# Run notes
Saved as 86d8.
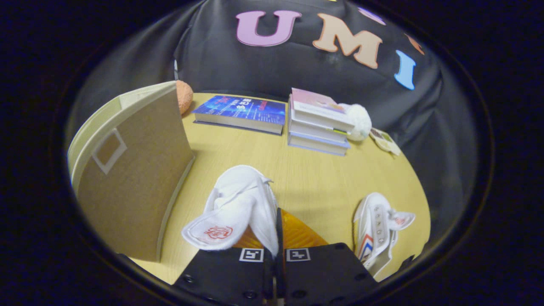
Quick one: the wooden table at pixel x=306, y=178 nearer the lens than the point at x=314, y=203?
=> no
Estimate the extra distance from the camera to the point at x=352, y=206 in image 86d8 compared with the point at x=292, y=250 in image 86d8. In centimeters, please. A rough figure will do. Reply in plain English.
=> The point at x=352, y=206 in image 86d8 is 16 cm farther back.
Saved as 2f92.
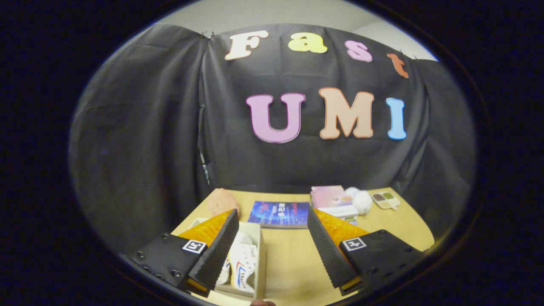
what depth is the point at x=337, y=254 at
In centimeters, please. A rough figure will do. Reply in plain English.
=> It's 6 cm away.
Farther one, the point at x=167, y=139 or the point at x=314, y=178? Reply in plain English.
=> The point at x=314, y=178, it's more distant.
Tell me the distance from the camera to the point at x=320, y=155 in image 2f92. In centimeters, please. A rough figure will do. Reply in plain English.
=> It's 77 cm away.
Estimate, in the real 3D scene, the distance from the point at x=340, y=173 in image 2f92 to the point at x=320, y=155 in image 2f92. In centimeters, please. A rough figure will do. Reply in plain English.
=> Approximately 18 cm.
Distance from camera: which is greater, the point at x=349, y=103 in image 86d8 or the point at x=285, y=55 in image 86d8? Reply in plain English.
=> I think the point at x=349, y=103 in image 86d8.
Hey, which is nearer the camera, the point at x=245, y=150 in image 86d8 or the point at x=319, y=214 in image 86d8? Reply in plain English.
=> The point at x=319, y=214 in image 86d8 is closest.
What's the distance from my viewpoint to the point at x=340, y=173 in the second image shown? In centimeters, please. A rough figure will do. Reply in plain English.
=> I'd estimate 78 cm.
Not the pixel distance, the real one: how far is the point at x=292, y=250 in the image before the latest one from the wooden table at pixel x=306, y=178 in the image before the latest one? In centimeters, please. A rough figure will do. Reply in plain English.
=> 21 cm
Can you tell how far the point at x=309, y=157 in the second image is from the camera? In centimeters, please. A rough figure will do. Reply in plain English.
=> 78 cm.
